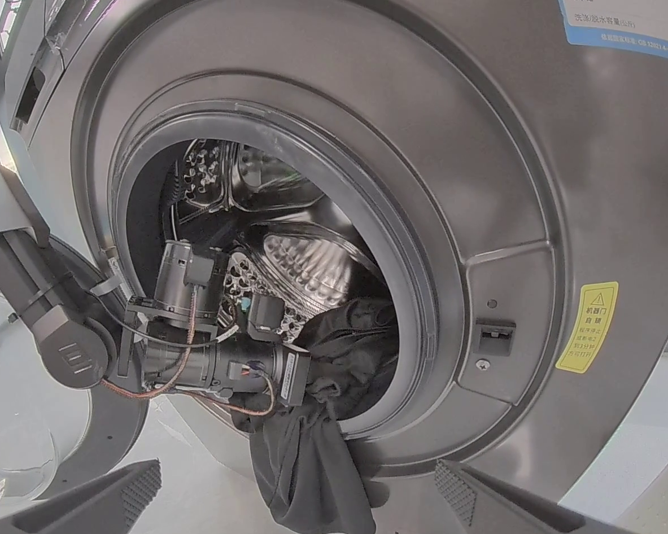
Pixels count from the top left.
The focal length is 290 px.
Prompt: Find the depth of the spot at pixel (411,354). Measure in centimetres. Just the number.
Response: 17.6

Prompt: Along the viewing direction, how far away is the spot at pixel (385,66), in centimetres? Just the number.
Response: 11.5

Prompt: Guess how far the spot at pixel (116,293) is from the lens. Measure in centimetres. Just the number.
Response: 30.4

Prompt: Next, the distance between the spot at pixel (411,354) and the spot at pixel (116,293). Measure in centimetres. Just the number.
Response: 34.4

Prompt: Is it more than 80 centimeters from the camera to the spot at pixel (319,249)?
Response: no

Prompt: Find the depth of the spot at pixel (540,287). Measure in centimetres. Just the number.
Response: 12.8

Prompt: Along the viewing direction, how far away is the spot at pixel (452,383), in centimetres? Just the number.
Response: 17.9

